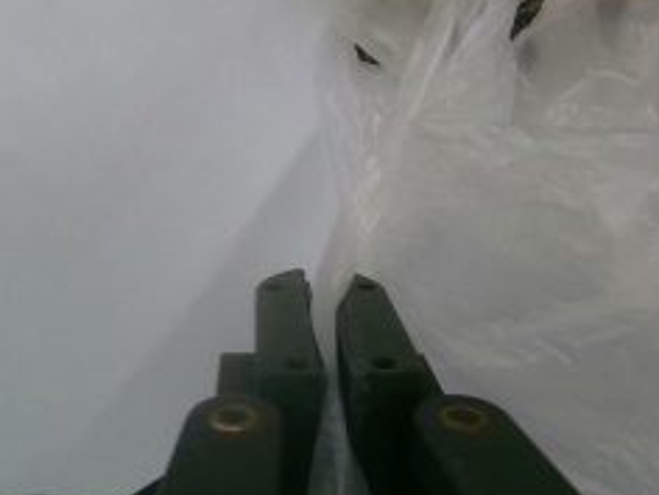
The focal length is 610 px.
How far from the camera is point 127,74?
15.6 cm

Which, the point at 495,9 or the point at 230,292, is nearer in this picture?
the point at 230,292

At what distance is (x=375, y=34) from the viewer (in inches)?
6.18

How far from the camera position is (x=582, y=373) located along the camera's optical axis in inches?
4.25

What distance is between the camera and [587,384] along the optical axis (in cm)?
10.7

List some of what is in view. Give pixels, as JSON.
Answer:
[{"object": "film", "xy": [333, 409]}]

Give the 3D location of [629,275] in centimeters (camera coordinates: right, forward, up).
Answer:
(5.4, 11.8, -0.5)

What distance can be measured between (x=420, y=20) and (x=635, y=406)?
0.335 feet

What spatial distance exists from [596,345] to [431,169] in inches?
1.84

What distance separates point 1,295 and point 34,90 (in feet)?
0.187

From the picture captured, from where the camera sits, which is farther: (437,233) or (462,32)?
(462,32)

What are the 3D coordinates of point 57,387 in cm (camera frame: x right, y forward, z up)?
(-5.6, 11.8, -2.9)

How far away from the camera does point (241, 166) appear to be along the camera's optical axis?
0.146 metres

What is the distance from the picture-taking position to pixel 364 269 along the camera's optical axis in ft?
0.386

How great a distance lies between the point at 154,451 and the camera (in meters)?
0.114

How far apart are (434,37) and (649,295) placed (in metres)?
0.076

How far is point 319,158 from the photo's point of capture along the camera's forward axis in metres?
0.142

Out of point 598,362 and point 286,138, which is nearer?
point 598,362
